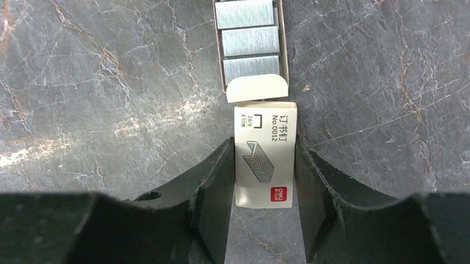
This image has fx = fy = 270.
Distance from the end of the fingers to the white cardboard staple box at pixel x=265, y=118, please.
Distance is 2 centimeters.
